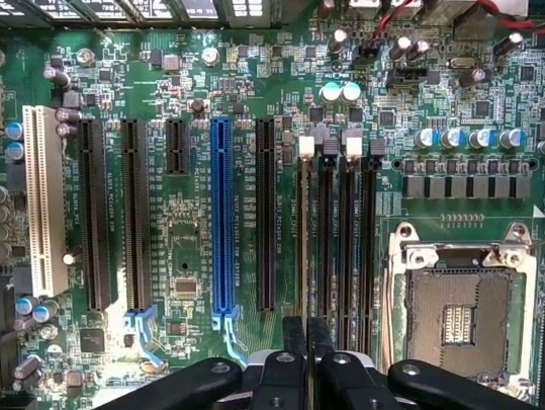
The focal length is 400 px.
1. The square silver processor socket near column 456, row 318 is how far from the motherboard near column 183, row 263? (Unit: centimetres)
My estimate is 13.7 centimetres.
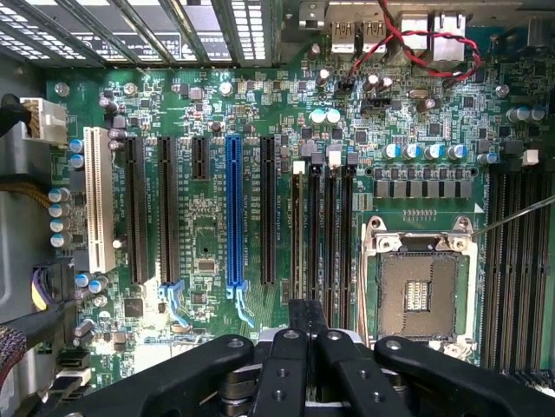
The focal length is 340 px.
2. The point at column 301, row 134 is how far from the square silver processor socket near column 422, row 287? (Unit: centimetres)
My estimate is 12.4 centimetres.
